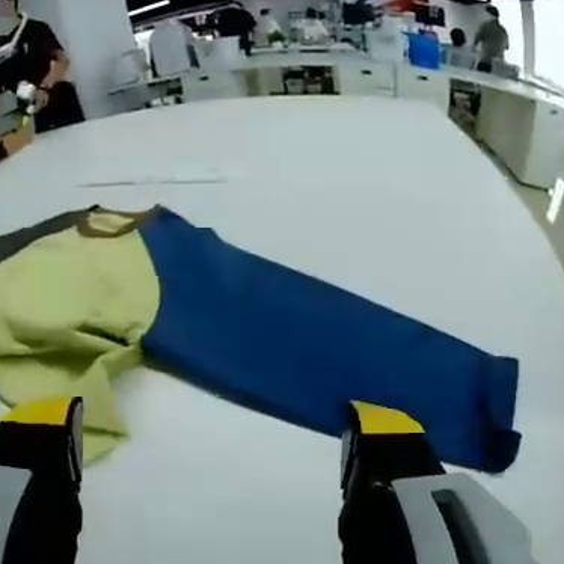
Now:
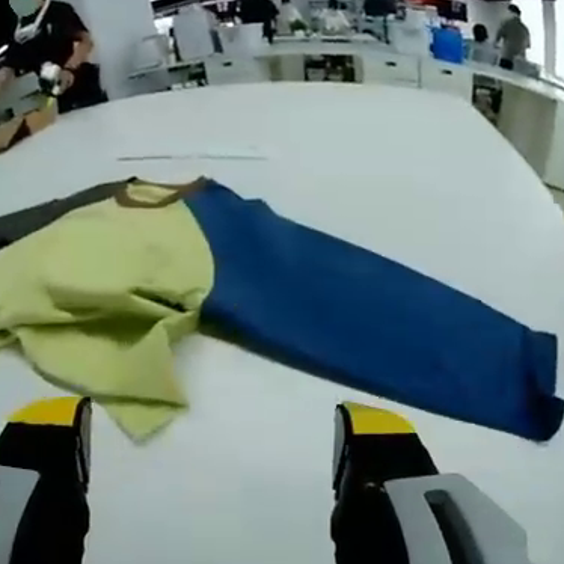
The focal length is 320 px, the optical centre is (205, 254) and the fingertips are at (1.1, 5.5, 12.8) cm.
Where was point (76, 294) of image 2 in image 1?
[31, 328]
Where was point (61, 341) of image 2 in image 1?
[21, 371]
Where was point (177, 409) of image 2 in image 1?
[119, 438]
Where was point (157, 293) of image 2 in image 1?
[102, 327]
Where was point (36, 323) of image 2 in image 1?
out of view
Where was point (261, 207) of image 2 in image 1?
[211, 235]
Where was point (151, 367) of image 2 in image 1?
[96, 398]
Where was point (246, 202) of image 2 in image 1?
[197, 230]
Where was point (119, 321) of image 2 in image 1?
[71, 354]
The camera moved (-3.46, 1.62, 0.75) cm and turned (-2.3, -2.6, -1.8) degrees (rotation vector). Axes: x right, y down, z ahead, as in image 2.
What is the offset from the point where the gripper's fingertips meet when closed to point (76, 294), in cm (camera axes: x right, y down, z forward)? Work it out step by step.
Match in image 1: (31, 328)
Lens distortion: too large to triangulate
Depth ≈ 22.9 cm
Right of the camera ≈ -9.9 cm
Down from the camera ≈ 3.1 cm
Offset = (right, down, depth) − fingertips = (-9.9, 3.1, 22.9) − (1.1, 5.5, 12.8) = (-11.0, -2.4, 10.1) cm
Between the fingers? no
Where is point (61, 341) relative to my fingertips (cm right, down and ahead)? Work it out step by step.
Match in image 1: (21, 371)
Lens distortion: too large to triangulate
Depth ≈ 22.8 cm
Right of the camera ≈ -11.4 cm
Down from the camera ≈ 6.9 cm
Offset = (right, down, depth) − fingertips = (-11.4, 6.9, 22.8) − (1.1, 5.5, 12.8) = (-12.5, 1.4, 10.0) cm
Between the fingers? no
